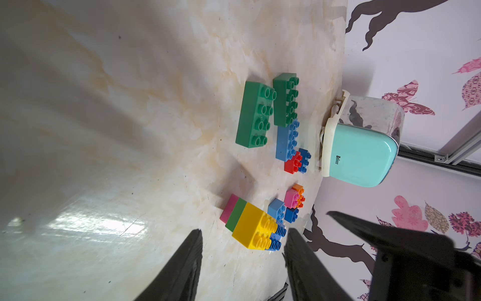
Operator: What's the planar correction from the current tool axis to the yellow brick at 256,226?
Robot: 13 mm to the right, then 38 mm down.
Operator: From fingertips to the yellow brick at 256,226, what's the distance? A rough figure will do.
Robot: 55 mm.
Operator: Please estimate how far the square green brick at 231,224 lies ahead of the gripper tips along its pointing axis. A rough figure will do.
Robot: 49 mm.
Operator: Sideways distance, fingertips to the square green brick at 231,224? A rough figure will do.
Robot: 10 mm to the left.
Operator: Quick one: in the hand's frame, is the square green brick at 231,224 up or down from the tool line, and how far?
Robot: 48 mm down.
